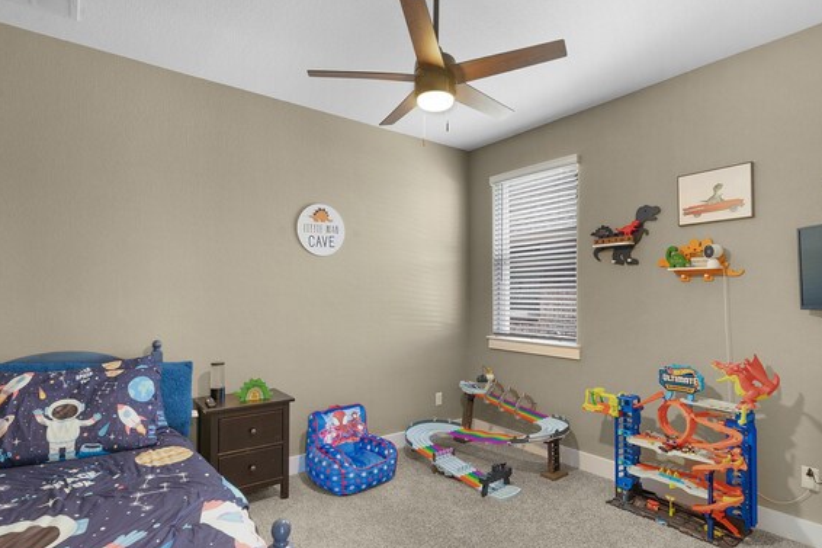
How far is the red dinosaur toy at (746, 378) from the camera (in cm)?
241.0
